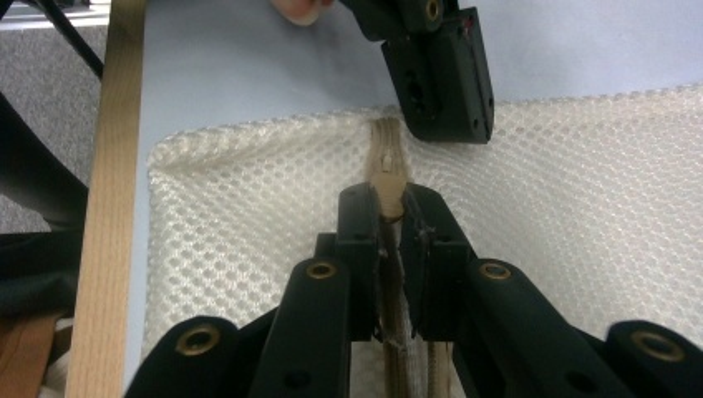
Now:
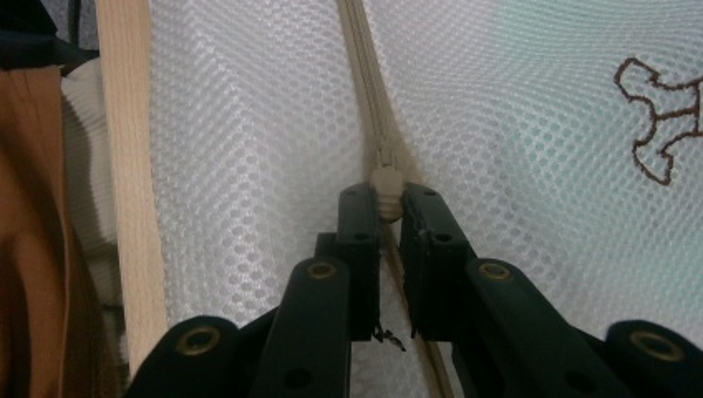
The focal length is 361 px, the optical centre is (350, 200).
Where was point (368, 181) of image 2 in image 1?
moved
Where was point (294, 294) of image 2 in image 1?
on the gripper
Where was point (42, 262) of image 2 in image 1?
out of view
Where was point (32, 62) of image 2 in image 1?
[29, 313]
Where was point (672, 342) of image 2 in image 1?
on the gripper
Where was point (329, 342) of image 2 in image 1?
on the gripper
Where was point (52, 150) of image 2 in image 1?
out of view
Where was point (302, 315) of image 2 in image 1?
on the gripper
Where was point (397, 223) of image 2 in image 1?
moved
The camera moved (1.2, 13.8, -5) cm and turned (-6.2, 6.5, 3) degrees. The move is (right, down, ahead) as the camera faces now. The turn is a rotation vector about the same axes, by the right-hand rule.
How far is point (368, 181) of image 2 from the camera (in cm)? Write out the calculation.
Match in image 1: it moved, so can't triangulate
Depth by eye ≈ 11.1 cm
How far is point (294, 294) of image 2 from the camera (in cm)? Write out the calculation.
Match in image 1: it moves with the camera, so can't triangulate
Depth by eye ≈ 6.5 cm
